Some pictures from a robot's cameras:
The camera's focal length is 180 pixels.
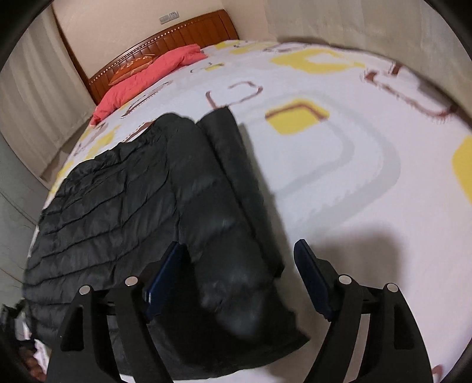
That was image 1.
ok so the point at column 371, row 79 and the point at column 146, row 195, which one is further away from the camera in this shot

the point at column 371, row 79

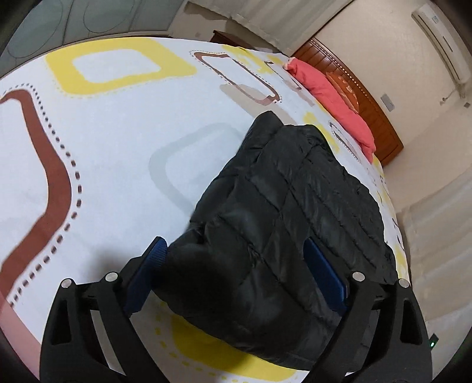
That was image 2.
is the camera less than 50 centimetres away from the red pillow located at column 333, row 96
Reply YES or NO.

NO

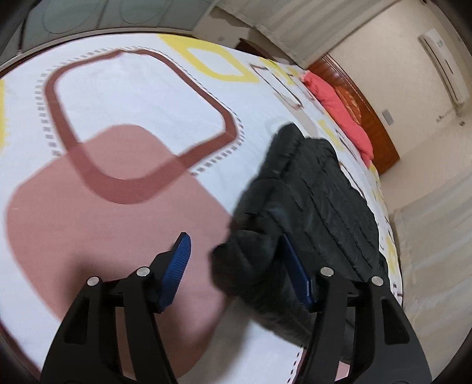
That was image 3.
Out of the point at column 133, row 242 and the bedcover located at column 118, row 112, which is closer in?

the point at column 133, row 242

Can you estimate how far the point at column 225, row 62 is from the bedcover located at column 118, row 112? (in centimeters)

approx. 34.3 centimetres

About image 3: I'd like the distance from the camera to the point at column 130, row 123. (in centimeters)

approx. 14.8 centimetres

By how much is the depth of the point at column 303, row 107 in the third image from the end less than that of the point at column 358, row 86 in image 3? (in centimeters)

104.5 centimetres

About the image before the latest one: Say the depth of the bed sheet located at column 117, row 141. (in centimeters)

approx. 14.2 centimetres

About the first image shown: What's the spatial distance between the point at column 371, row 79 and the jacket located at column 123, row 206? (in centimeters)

approx. 52.4 centimetres

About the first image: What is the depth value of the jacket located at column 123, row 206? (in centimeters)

approx. 18.3 centimetres

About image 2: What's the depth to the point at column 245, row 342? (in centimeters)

approx. 10.0 centimetres

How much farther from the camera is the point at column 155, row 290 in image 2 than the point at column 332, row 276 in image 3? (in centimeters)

2.8 centimetres

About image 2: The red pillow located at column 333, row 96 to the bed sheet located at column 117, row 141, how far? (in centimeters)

approx. 128.5 centimetres

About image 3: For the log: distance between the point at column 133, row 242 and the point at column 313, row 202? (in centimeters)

approx. 17.3 centimetres

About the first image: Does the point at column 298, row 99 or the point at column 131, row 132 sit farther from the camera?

the point at column 131, row 132

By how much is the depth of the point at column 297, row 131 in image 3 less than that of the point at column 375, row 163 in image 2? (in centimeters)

93.9 centimetres

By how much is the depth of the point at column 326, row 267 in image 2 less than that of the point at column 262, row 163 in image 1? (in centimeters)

12.9 centimetres

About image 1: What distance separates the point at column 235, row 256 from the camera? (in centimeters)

approx. 10.5 centimetres

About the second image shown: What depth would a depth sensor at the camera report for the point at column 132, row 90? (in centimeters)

approx. 18.0 centimetres

